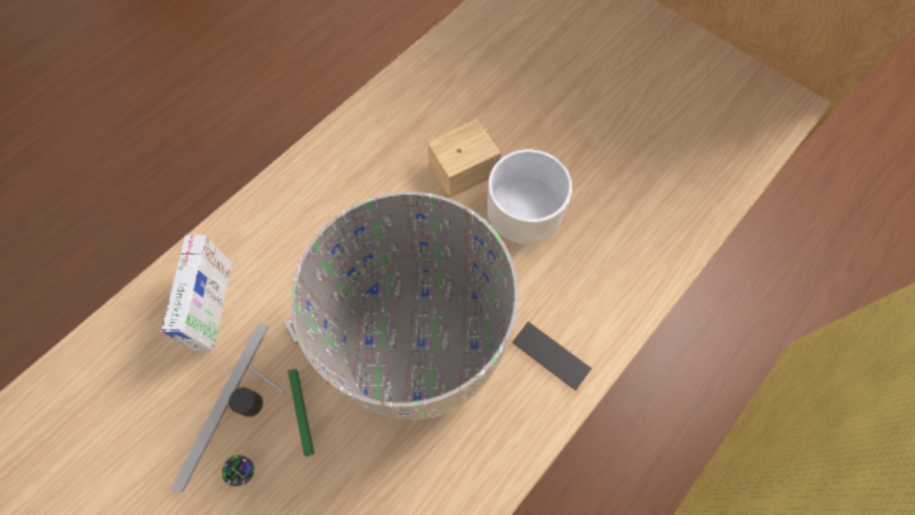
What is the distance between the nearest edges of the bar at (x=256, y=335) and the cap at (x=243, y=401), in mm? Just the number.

10

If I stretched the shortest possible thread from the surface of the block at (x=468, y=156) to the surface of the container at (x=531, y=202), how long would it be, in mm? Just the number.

13

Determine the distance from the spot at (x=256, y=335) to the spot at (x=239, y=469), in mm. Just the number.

153

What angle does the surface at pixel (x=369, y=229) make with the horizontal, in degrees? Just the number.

88

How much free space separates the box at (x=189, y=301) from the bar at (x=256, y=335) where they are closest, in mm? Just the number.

36

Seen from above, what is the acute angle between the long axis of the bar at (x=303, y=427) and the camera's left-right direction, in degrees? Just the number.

73

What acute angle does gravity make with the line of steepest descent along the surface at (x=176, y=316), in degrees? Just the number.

90

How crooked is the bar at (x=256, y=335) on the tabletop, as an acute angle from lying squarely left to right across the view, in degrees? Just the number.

70

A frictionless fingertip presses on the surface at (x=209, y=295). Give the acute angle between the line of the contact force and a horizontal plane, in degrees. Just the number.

0

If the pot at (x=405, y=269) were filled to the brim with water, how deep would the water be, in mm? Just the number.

175

